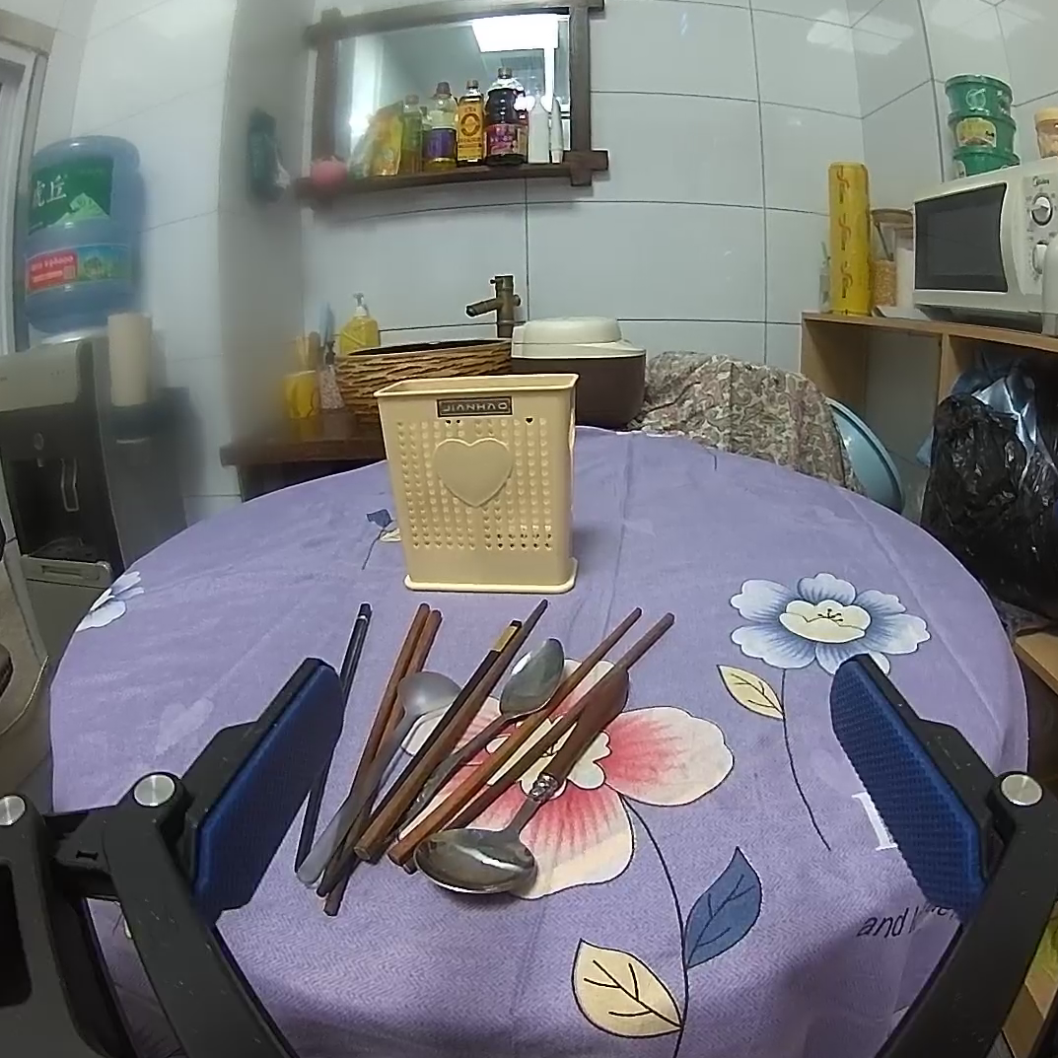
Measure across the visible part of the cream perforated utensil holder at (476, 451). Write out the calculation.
Actual span ≈ 13.1 cm
Opposite edges: (391, 483), (571, 483)
Apparent span = 571 - 391 = 180 px
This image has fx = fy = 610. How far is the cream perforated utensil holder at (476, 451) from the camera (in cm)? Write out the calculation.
Distance = focal length × actual span / apparent span = 610 × 13.1 / 180 = 44.4 cm
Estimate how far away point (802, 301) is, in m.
1.43
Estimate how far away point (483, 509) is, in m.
0.43
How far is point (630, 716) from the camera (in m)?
0.31
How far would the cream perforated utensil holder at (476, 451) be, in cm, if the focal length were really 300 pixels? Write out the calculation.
Distance = focal length × actual span / apparent span = 300 × 13.1 / 180 = 21.8 cm
